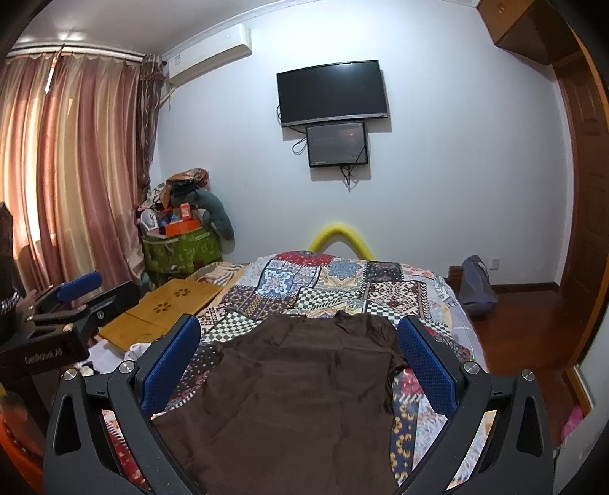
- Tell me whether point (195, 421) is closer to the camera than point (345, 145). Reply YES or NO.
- YES
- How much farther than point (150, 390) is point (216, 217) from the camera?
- roughly 67.0 inches
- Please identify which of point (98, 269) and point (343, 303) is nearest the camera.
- point (343, 303)
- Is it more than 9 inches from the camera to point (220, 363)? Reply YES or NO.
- YES
